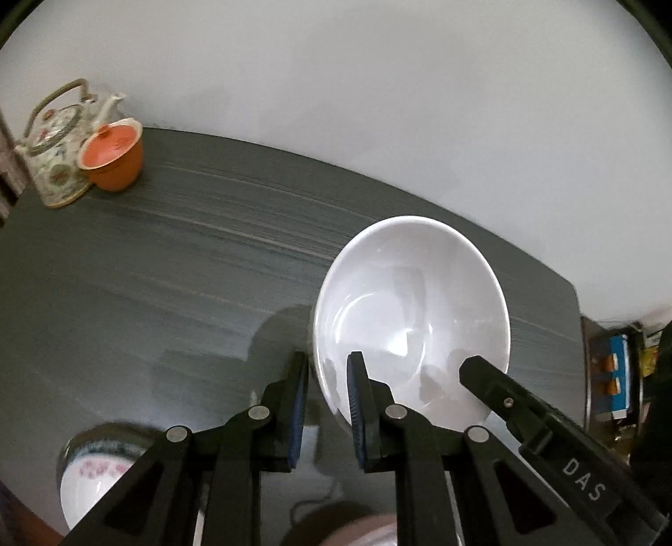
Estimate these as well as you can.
> The point at 433,185 closer than the point at 496,169? Return a boolean.
False
> If I drew a straight line from the dark table at pixel 153,278 to the point at 161,244, how long would it be, in millimeters? Roughly is fine. Tell me briefly.
40 millimeters
> Which is closer: the point at 261,462, the point at 374,497? Tell me briefly.
the point at 261,462
> Figure out whether the point at 490,303 or the dark table at pixel 153,278 is nearer the camera. Answer in a sentence.
The point at 490,303 is the nearer one.
> Give me the depth of the point at 132,261. Use millimeters. Roughly is fine. Answer in a sentence.
The camera is 230 millimeters from the point at 132,261.
